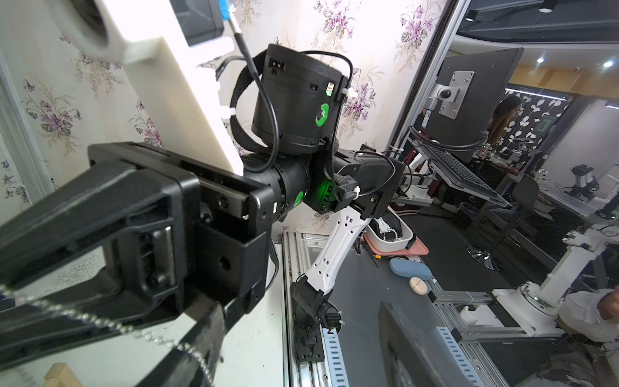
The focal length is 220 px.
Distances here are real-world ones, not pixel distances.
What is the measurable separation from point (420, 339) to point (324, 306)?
18.37 inches

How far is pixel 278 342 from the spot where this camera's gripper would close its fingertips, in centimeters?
53.3

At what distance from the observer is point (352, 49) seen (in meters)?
0.578

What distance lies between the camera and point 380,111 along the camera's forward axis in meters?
0.667

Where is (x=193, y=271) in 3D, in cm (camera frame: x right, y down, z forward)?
(-5.6, 3.8, 10.8)

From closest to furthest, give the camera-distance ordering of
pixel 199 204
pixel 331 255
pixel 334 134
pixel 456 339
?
pixel 199 204, pixel 334 134, pixel 331 255, pixel 456 339

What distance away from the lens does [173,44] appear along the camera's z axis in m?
0.077

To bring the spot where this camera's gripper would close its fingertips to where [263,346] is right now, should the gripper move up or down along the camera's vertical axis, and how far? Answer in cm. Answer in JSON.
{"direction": "down", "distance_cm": 29.8}

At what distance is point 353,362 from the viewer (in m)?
0.533

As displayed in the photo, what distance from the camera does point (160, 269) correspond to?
0.097 metres

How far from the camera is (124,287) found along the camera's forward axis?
3.94 inches

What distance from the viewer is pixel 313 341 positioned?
53.8cm

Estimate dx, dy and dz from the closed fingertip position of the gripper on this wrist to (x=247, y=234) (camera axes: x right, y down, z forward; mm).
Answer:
(-27, -32, 6)

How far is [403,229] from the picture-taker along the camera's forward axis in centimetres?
89.8

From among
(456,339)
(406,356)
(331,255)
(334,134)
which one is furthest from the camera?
(456,339)

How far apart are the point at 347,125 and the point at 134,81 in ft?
2.078

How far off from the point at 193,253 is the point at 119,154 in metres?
0.059

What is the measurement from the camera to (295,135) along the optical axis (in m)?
0.161

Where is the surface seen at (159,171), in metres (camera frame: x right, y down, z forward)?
(-0.065, -0.008, 0.097)

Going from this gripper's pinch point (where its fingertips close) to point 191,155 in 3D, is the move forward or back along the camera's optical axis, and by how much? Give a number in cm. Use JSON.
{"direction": "forward", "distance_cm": 1.8}

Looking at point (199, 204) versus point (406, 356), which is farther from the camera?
point (199, 204)

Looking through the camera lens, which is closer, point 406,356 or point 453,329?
point 406,356

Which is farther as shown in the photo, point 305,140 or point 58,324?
point 305,140

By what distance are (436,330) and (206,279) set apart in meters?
0.792

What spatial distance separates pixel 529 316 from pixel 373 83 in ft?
2.871

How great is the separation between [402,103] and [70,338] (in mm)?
757

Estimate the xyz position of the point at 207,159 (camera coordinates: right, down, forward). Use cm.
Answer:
(-5.0, -1.5, 11.0)
